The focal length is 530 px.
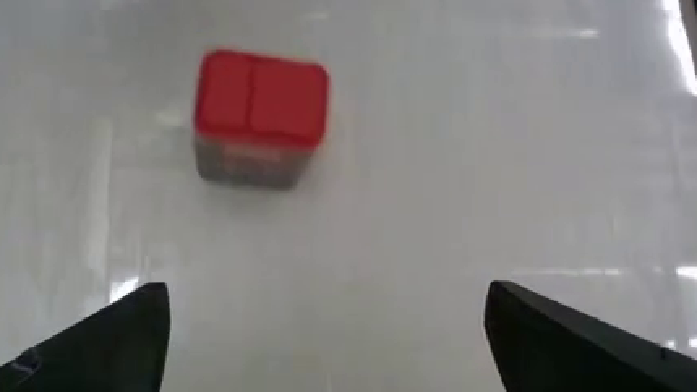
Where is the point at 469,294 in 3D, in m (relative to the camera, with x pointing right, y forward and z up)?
(0.076, 0.346, -0.063)

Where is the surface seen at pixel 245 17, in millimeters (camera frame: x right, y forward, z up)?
(-70, 357, 120)

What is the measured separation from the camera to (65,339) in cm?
7.4

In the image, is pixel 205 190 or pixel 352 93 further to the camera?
pixel 352 93

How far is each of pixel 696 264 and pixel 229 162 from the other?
1.094ft

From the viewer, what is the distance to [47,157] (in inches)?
11.80

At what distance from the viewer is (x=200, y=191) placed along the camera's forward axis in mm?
318

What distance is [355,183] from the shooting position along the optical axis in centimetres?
34.6

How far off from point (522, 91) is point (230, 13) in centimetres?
21.2

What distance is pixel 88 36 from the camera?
1.067ft

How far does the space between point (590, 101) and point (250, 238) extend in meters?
0.270

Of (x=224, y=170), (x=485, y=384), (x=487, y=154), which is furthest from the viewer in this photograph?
(x=487, y=154)

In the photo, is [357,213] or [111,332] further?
[357,213]

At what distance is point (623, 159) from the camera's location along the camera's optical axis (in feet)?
1.323

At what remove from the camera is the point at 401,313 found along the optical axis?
33.1 cm

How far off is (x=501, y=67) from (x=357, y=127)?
0.396 feet

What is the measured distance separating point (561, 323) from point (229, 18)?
321mm

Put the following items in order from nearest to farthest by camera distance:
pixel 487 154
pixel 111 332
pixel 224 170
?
pixel 111 332, pixel 224 170, pixel 487 154

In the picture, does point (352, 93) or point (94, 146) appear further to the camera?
point (352, 93)

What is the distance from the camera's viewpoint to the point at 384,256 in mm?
338

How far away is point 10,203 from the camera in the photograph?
288mm

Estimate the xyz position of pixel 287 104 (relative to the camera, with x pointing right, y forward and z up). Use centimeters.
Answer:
(-3.0, 25.9, 4.4)

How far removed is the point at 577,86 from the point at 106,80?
331mm
